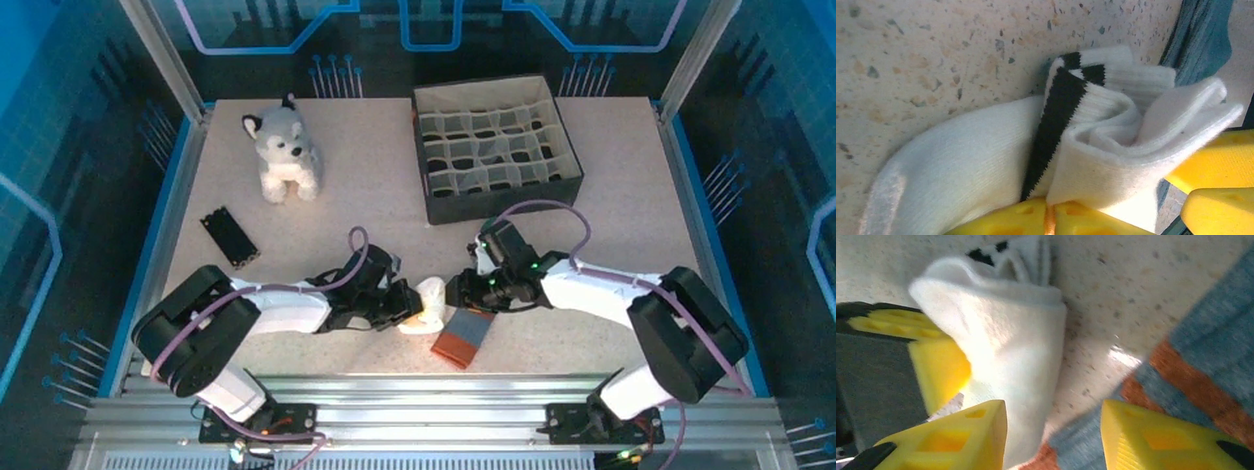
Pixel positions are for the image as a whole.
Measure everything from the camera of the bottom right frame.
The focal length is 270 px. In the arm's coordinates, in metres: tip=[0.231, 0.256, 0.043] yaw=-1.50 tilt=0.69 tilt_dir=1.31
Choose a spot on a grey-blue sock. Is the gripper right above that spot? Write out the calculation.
Grey-blue sock: at (1222, 358)
Where the gripper would land: (1102, 374)
Error right in the image ≈ 0.044 m
Error up in the image ≈ 0.021 m
Image right, in the arm's axes = (cos(yaw), sin(yaw)) = (cos(-1.50), sin(-1.50)) = (0.071, -0.997)
Image up, in the arm's axes = (-sin(yaw), cos(yaw)) = (0.997, 0.071)
Move = error right × image right + error up × image up = 0.044 × (0.071, -0.997) + 0.021 × (0.997, 0.071) = (0.024, -0.042) m
Target = tip + move = (0.231, 0.256) + (0.024, -0.042) = (0.255, 0.214) m
Length of the move = √(0.024² + (-0.042)²) = 0.048 m
Lined up (within 0.02 m)? 0.048 ≥ 0.02, so no
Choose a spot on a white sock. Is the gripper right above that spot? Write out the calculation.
White sock: at (1006, 344)
Where the gripper would land: (1102, 374)
Error right in the image ≈ -0.025 m
Error up in the image ≈ 0.019 m
Image right, in the arm's axes = (cos(yaw), sin(yaw)) = (cos(-1.50), sin(-1.50)) = (0.071, -0.997)
Image up, in the arm's axes = (-sin(yaw), cos(yaw)) = (0.997, 0.071)
Move = error right × image right + error up × image up = -0.025 × (0.071, -0.997) + 0.019 × (0.997, 0.071) = (0.017, 0.026) m
Target = tip + move = (0.231, 0.256) + (0.017, 0.026) = (0.248, 0.282) m
Length of the move = √(0.017² + 0.026²) = 0.031 m
Lined up (within 0.02 m)? 0.031 ≥ 0.02, so no
